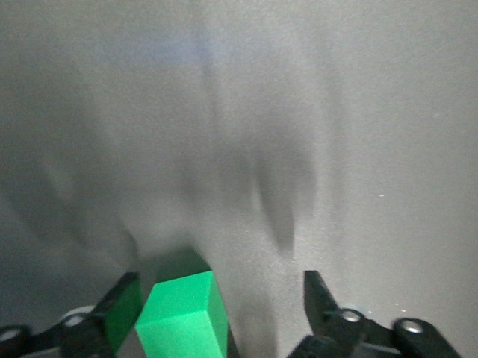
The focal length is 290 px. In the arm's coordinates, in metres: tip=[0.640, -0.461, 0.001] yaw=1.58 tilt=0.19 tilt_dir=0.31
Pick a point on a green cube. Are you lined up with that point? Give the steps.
Green cube: at (183, 317)
Spot straight below the gripper: (223, 291)
Error right in the picture: about -0.017 m
Error up in the picture: about 0.012 m, after correcting for the viewing angle (in raw pixels, the point is below the landing spot)
Picture right, in the arm's axes = (cos(yaw), sin(yaw)) = (cos(1.58), sin(1.58)) = (-0.009, 1.000)
Picture up, in the arm's axes = (-sin(yaw), cos(yaw)) = (-1.000, -0.009)
Move = error right * picture right + error up * picture up = -0.017 * (-0.009, 1.000) + 0.012 * (-1.000, -0.009) = (-0.012, -0.017) m
Goal = tip + move = (0.640, -0.461) + (-0.012, -0.017) = (0.628, -0.478) m
Distance to move = sqrt((-0.012)^2 + (-0.017)^2) = 0.021 m
Lined up (within 0.02 m)? 0.021 >= 0.02, so no
